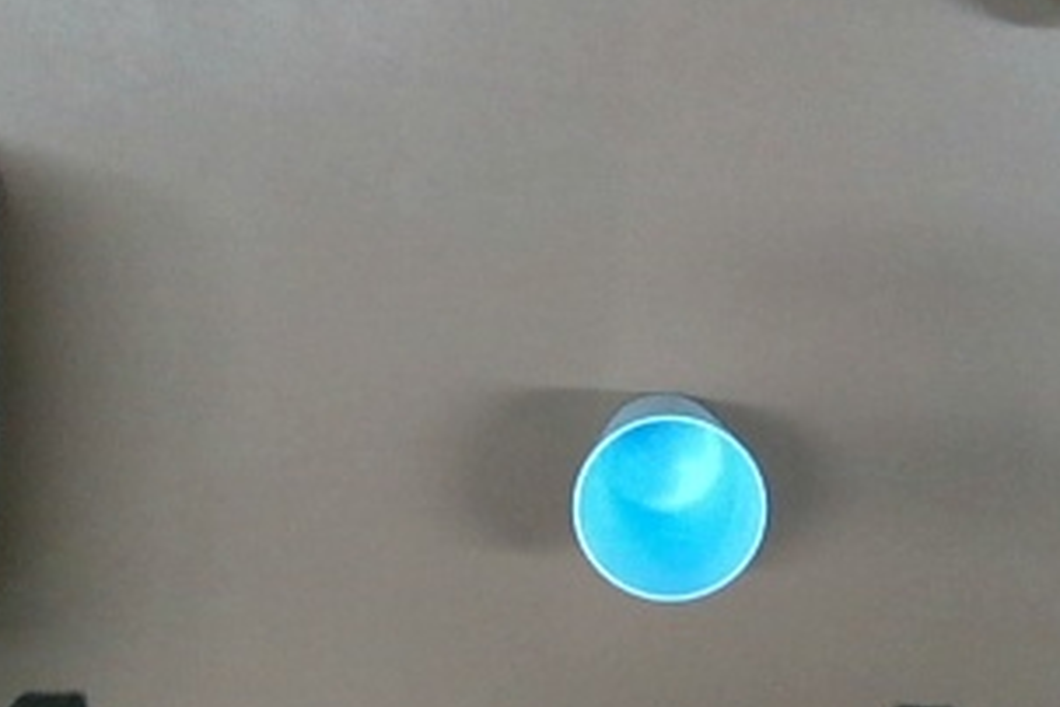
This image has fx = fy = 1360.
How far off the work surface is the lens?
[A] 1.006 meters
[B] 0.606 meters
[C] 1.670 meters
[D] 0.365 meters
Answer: B
